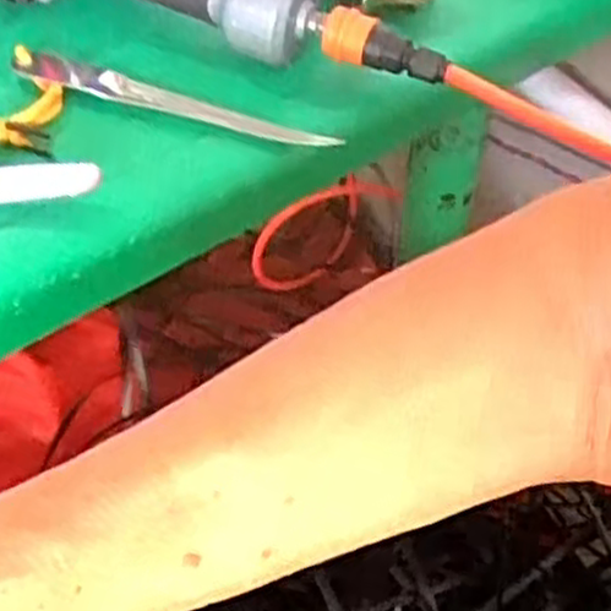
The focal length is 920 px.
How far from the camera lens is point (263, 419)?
0.244 m

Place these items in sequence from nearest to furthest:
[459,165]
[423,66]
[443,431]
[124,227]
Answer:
[443,431] → [124,227] → [423,66] → [459,165]

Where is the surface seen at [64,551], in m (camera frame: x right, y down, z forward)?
(-0.059, 0.060, 0.226)

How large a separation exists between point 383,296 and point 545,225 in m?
0.051

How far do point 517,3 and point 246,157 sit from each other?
251 mm

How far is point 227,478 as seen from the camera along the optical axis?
0.239 meters

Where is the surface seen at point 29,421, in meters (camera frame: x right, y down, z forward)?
(-0.224, 0.094, 0.752)

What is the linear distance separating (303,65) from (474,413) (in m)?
0.287

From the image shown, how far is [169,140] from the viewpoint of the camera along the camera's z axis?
453 mm

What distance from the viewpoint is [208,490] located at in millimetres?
238

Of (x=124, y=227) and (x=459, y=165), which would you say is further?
(x=459, y=165)

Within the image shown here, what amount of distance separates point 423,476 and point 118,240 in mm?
211

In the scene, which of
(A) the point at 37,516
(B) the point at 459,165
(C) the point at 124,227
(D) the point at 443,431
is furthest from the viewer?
(B) the point at 459,165

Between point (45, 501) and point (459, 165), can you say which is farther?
point (459, 165)

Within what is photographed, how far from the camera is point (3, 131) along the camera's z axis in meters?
0.435

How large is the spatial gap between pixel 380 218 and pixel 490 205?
18.9 centimetres

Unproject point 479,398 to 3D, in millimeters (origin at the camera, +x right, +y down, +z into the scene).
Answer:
(48, 26, 251)

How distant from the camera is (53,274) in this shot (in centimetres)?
40.0

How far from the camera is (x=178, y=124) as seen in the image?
1.501ft

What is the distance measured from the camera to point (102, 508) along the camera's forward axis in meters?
0.231

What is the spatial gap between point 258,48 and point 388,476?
290 millimetres

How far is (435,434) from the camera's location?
25.4cm

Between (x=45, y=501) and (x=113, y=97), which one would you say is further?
(x=113, y=97)
